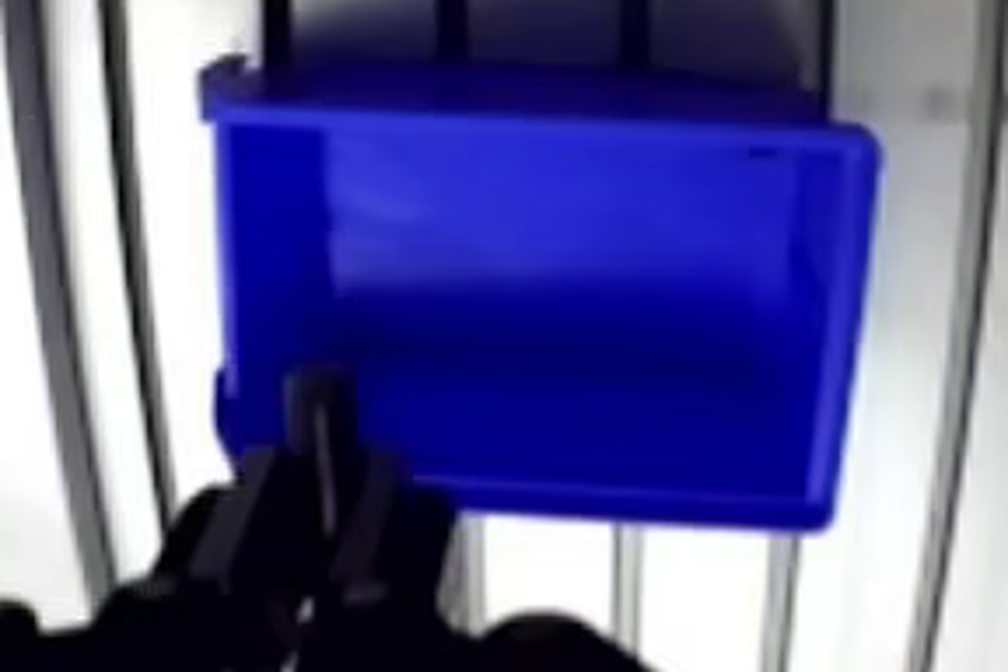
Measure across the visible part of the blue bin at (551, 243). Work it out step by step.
True span ~ 16.6 cm
Edge pixels: (225, 269), (857, 314)
Apparent span = sqrt((857 - 225)**2 + (314 - 269)**2) = 634 px
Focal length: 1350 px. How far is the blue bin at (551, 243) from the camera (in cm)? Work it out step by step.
Depth = focal length * true span / apparent span = 1350 * 16.6 / 634 = 35.3 cm
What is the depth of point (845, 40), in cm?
35.5
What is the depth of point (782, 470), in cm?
34.5
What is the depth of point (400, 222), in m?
0.381
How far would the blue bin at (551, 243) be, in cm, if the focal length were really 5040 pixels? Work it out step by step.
Depth = focal length * true span / apparent span = 5040 * 16.6 / 634 = 132.0 cm
